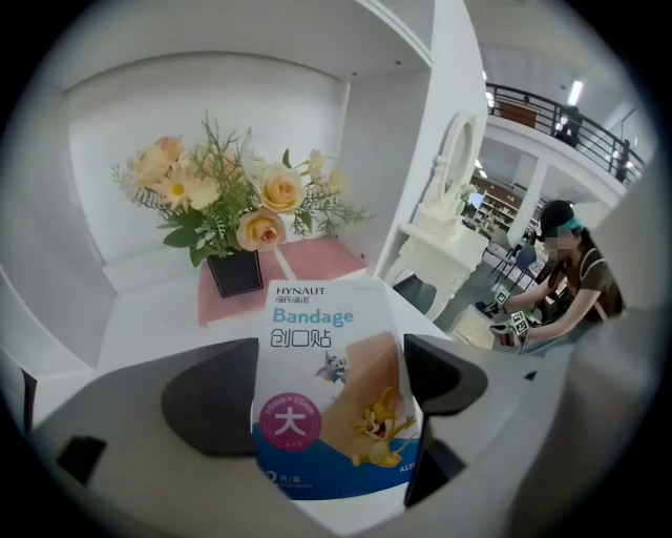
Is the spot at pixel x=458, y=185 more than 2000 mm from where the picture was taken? No.
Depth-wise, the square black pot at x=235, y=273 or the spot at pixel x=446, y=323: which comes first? The square black pot at x=235, y=273.
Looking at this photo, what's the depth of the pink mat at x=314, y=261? Approx. 429 mm.
